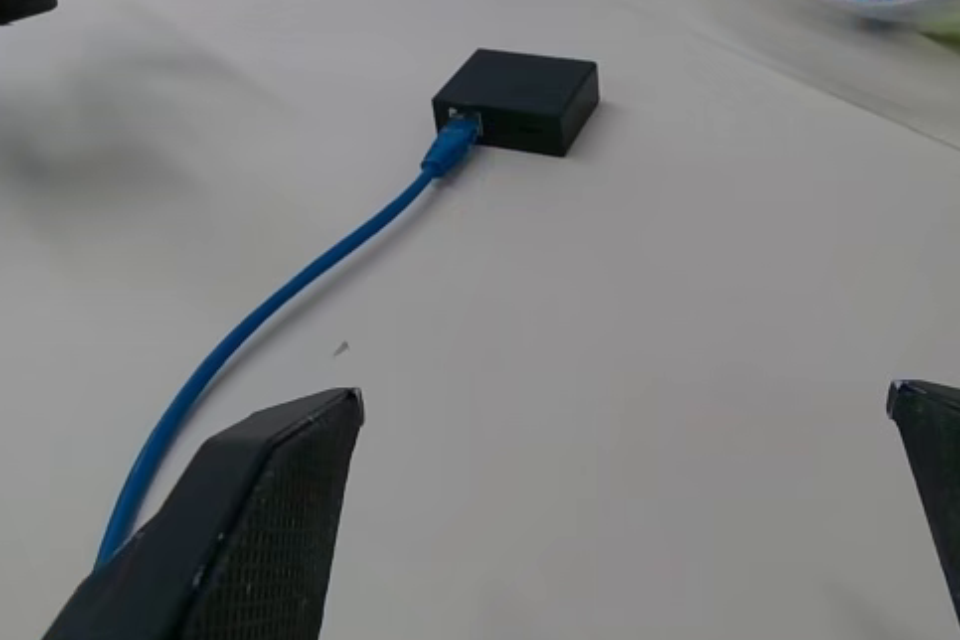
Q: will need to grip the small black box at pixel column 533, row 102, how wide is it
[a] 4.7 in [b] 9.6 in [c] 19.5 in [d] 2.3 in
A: [d]
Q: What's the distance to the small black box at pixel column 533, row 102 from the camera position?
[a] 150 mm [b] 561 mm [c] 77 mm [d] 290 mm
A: [d]
